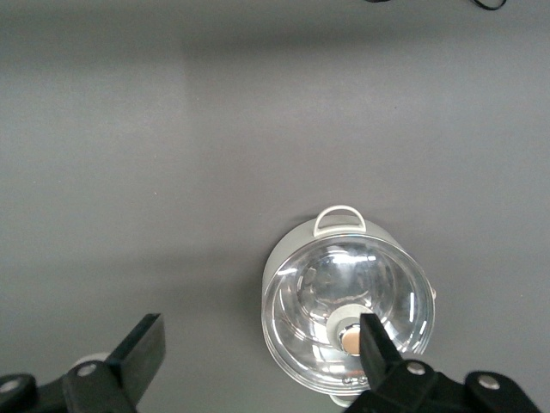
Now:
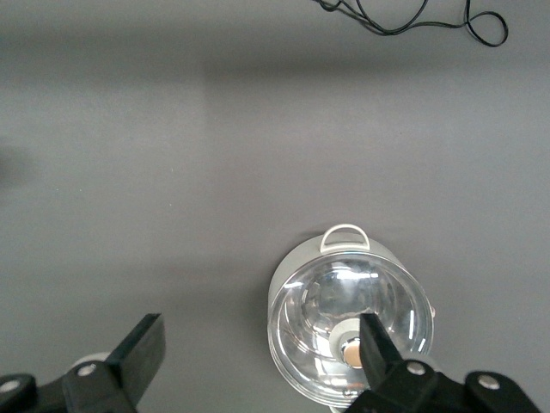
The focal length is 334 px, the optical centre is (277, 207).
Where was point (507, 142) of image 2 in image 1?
[507, 113]
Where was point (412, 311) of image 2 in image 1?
[412, 293]
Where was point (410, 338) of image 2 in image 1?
[410, 321]
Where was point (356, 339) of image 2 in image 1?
[354, 326]
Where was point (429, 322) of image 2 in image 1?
[430, 304]
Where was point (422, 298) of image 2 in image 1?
[422, 280]
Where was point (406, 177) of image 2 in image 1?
[402, 154]
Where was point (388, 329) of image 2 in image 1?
[388, 314]
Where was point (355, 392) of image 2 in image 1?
[355, 380]
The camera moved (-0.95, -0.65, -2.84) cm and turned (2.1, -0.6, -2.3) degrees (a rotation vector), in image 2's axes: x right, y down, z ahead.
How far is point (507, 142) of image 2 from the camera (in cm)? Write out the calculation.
Same point in image 1: (507, 113)
Lens distortion: small
Without the rotation = (507, 113) rotated by (-2.1, 0.6, 2.3) degrees = (513, 135)
Disparity in y = 135 - 142 = -7 px, too small to triangulate
Estimated depth ≈ 57.2 cm
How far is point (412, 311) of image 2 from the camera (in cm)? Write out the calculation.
Same point in image 1: (412, 293)
Lens distortion: small
Without the rotation = (412, 293) rotated by (-2.1, 0.6, 2.3) degrees = (414, 312)
Disparity in x = 414 - 412 = 2 px, too small to triangulate
Estimated depth ≈ 51.7 cm
